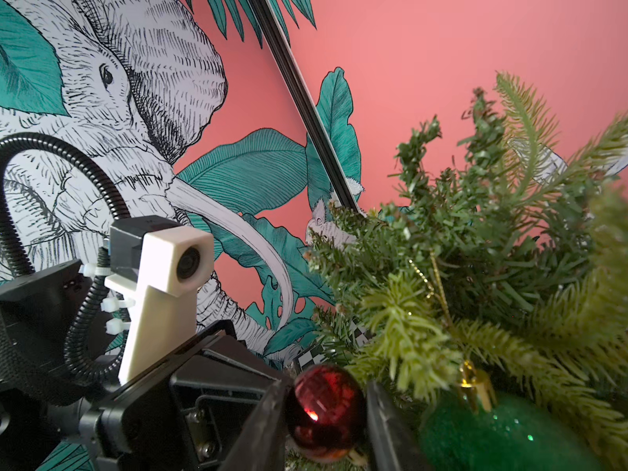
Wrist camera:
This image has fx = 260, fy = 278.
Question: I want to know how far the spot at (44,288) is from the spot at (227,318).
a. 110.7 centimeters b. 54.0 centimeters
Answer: b.

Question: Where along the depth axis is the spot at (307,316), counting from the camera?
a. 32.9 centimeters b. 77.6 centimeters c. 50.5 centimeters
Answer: b.

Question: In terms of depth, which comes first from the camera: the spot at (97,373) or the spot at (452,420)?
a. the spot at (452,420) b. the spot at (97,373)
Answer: a.

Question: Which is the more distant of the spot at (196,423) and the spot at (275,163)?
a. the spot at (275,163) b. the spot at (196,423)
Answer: a.

